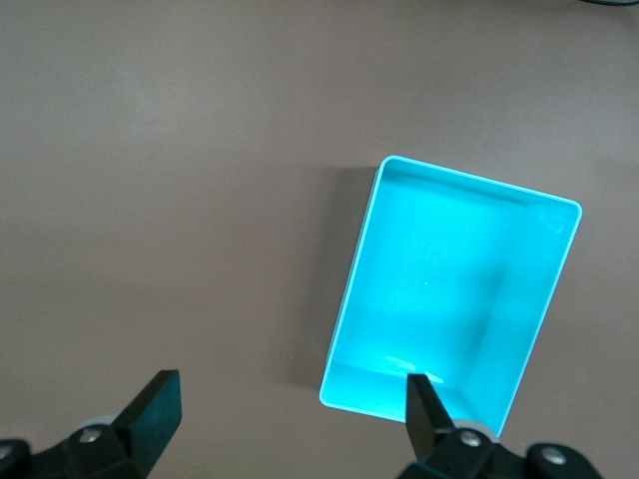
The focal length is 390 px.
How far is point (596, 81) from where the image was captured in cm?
51.3

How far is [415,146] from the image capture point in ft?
1.74

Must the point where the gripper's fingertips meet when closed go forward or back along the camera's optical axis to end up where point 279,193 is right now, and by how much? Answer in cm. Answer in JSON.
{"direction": "forward", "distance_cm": 37.8}

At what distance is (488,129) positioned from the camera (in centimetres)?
52.5

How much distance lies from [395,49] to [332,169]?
17.7 centimetres

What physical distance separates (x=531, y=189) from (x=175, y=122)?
0.51m

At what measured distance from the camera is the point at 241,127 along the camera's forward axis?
527 mm

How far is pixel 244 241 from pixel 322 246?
0.371ft

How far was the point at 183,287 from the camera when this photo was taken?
1.860ft

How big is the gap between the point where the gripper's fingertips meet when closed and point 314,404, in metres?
0.48

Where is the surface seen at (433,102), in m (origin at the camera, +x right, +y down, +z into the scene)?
(0.151, -0.188, 0.520)

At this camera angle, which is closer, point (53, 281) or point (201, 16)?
point (201, 16)

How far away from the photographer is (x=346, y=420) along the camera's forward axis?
603 mm

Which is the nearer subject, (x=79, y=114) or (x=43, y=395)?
(x=79, y=114)

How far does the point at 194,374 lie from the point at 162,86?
421 millimetres

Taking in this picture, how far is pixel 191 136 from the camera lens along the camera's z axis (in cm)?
52.9

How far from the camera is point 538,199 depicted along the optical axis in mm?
470

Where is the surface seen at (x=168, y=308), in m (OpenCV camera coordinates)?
(-0.228, 0.101, 0.573)

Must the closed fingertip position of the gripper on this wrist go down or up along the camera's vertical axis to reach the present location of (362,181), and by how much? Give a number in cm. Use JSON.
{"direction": "up", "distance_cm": 14.3}

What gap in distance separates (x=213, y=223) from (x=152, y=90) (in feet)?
0.64

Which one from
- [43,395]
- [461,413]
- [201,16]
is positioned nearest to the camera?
[201,16]

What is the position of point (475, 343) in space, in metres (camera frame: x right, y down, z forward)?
(0.232, 0.155, 0.579)

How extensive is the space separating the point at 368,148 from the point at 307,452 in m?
0.48

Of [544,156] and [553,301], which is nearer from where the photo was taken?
[544,156]

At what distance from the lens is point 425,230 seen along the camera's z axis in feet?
1.81

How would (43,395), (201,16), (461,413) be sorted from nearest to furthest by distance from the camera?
(201,16), (461,413), (43,395)

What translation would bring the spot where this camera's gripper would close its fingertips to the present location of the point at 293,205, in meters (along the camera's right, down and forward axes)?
(-0.030, -0.110, 0.381)
